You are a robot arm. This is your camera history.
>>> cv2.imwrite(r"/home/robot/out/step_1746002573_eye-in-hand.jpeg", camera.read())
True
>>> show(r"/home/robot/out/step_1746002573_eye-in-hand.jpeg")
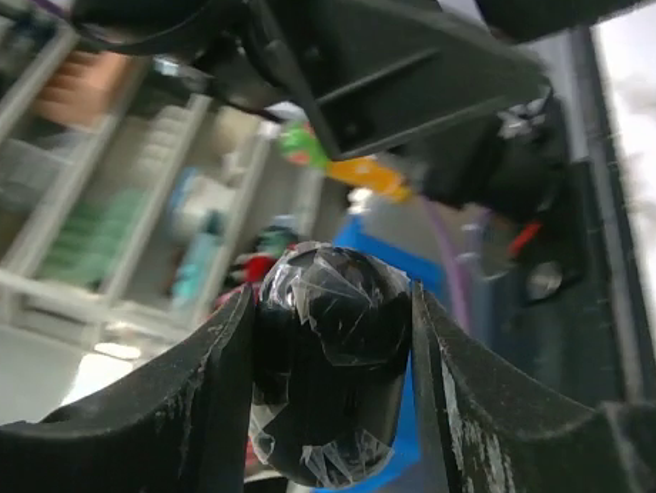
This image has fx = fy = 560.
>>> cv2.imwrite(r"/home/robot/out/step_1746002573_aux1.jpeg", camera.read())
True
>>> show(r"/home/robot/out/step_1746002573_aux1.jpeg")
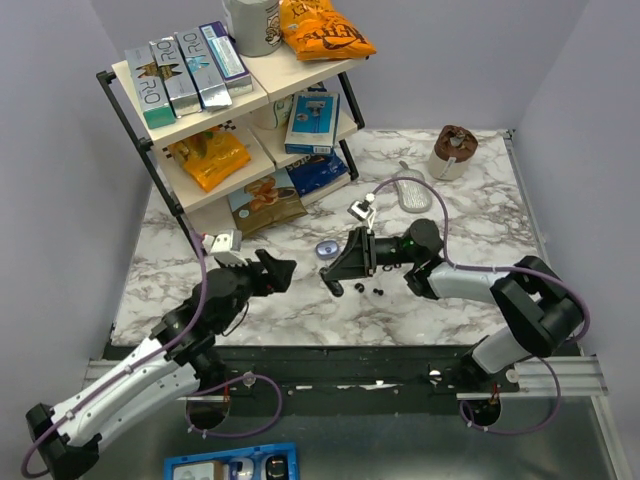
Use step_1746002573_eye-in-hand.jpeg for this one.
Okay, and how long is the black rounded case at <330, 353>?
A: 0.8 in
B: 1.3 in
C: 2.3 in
C
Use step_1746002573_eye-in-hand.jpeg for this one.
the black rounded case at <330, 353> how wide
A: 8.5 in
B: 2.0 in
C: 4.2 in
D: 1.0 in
D
